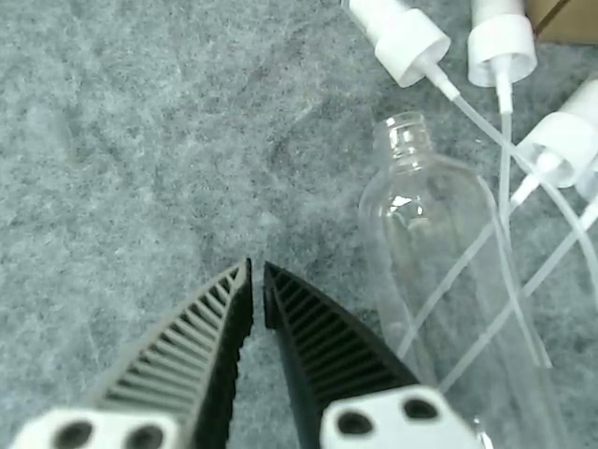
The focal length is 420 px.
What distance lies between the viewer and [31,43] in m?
0.166

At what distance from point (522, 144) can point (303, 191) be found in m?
0.079

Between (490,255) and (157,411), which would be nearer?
(157,411)

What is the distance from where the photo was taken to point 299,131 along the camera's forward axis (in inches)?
6.15

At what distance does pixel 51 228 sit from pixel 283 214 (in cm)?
8.3

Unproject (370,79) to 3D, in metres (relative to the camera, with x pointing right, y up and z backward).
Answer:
(0.027, 0.056, -0.159)

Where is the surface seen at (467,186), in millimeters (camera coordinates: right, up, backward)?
(60, 15, -150)

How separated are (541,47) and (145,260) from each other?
16.7cm

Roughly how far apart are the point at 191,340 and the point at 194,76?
106 mm

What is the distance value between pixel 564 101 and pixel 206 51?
136 mm

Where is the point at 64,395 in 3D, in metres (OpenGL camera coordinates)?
(-0.078, -0.056, -0.141)

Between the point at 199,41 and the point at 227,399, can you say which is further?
the point at 199,41

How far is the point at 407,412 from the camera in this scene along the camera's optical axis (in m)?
0.076

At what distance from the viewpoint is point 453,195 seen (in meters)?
0.150

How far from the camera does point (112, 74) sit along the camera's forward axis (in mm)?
162

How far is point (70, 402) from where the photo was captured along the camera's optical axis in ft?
0.460

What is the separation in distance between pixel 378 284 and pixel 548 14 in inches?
4.46

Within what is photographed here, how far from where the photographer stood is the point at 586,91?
14.3 centimetres

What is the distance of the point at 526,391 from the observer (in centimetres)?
13.4

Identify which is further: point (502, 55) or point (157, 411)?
point (502, 55)

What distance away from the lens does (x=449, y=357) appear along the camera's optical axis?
0.449 feet
